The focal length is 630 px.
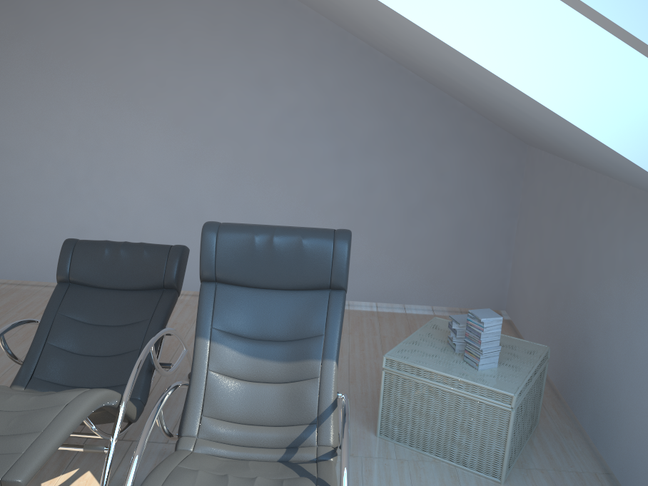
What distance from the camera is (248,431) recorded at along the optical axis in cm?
283

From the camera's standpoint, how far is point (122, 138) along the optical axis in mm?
5341

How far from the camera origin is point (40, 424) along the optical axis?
2.30m

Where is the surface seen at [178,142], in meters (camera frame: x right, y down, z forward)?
(-1.23, -0.85, 5.33)

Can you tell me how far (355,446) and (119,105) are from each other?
3.44m

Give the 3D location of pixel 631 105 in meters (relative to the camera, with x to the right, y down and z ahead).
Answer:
(1.13, -0.51, 2.34)

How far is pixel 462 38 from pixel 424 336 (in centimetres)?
197

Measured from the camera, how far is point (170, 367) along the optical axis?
3616 millimetres

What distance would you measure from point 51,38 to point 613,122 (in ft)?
14.7

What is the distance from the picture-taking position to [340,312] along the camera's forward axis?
9.90 feet

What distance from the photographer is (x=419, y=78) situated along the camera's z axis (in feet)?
16.8

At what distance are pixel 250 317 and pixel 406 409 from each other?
3.59 feet

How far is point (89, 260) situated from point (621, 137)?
9.44 feet

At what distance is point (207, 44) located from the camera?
5120 mm

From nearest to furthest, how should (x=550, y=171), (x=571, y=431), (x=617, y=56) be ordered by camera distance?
1. (x=617, y=56)
2. (x=571, y=431)
3. (x=550, y=171)

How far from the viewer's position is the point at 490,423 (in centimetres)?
324

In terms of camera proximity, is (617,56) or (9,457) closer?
(9,457)

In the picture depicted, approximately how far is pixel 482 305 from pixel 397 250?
0.91 meters

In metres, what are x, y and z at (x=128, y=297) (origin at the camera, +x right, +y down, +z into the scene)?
(-1.13, 0.32, 3.66)

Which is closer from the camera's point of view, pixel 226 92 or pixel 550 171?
pixel 550 171

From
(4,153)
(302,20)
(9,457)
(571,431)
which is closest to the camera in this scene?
(9,457)

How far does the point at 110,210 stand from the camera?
5.51 m

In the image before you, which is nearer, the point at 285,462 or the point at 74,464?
the point at 285,462
